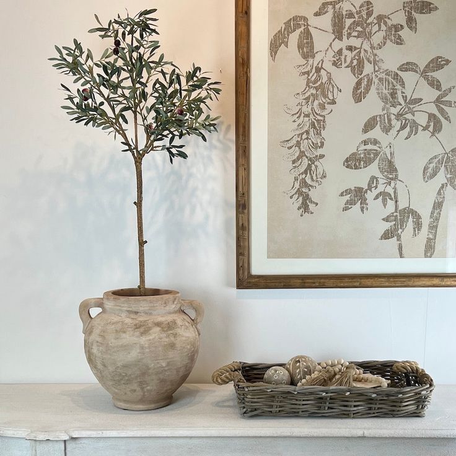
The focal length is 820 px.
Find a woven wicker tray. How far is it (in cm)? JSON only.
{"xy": [331, 398], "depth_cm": 188.0}
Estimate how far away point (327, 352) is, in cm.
222.1
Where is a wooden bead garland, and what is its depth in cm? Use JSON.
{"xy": [341, 376], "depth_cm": 196.9}
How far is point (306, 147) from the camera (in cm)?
216.8
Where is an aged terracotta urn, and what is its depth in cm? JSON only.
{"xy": [141, 345], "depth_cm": 187.0}
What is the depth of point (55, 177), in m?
2.184
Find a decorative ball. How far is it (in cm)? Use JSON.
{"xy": [301, 367], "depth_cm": 201.9}
